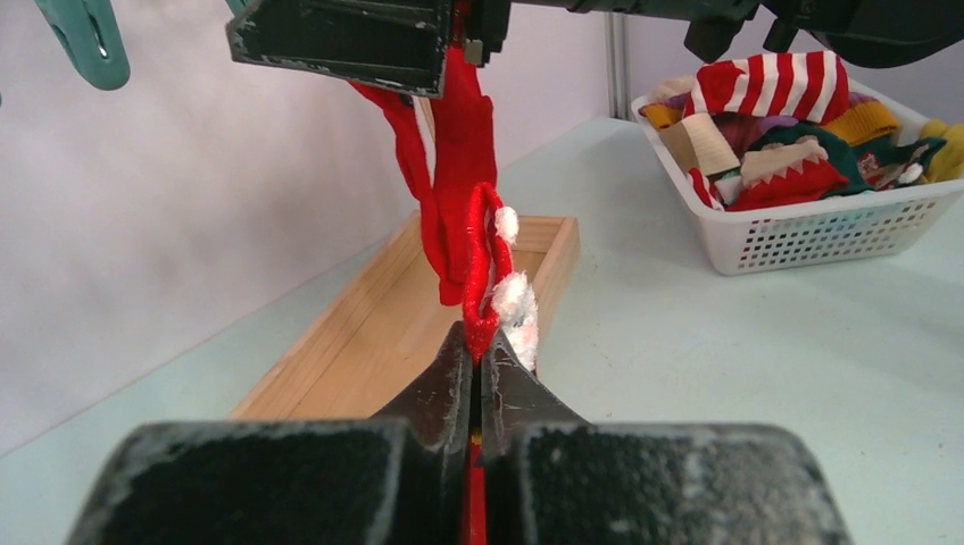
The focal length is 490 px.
(1) What gripper opening do I need for the sock at (774, 84), in mm? A rough figure will do. Reply in plain English.
Solution: Around 68 millimeters across.
(2) distance the sock at (774, 84) and the white basket at (858, 226)
(in mm) A rough figure will do. Reply in plain English.
Solution: Roughly 180 millimeters in a straight line.
(3) How far from the camera would you say the white basket is, in mm? A rough figure will do. Reply in plain English.
Solution: Close to 465 millimeters.
